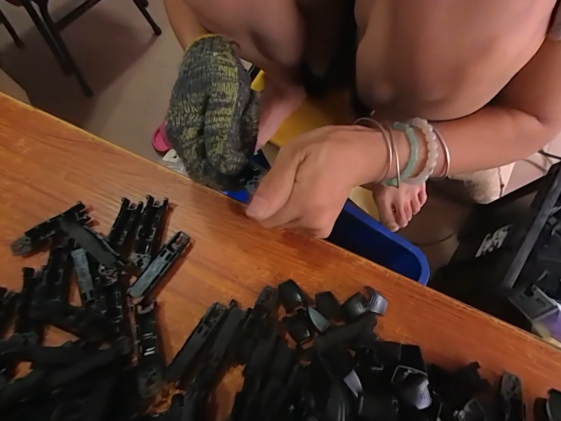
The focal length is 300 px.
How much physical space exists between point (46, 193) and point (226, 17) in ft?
0.736

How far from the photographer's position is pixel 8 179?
0.274 metres

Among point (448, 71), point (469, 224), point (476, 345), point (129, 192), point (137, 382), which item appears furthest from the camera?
point (469, 224)

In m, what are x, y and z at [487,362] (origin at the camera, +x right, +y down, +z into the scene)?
(0.158, 0.116, 0.230)

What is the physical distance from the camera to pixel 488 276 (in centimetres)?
57.9

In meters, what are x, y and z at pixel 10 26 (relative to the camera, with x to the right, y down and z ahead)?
(-1.034, -0.705, 1.123)

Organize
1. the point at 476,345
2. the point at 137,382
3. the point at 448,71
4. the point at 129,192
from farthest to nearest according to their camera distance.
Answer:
the point at 129,192 → the point at 476,345 → the point at 137,382 → the point at 448,71

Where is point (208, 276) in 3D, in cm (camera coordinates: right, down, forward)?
(-6.1, 5.6, 25.1)

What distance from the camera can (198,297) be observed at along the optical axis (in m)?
0.246

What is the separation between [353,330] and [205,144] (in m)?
0.174

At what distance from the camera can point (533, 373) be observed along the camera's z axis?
9.02 inches

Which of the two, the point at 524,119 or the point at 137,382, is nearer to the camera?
the point at 137,382

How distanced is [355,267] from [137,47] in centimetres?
145.8

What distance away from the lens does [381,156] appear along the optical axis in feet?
0.794

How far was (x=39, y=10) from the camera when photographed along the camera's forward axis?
803 millimetres

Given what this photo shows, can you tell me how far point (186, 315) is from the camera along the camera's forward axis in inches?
9.50

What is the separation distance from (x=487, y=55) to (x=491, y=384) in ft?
0.744

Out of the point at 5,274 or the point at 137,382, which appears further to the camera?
the point at 5,274

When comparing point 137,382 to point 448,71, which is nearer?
point 448,71

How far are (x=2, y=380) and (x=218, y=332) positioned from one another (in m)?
0.162

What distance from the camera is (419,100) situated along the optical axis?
234mm

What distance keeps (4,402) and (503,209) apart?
995mm

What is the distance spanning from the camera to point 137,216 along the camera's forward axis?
0.258 metres
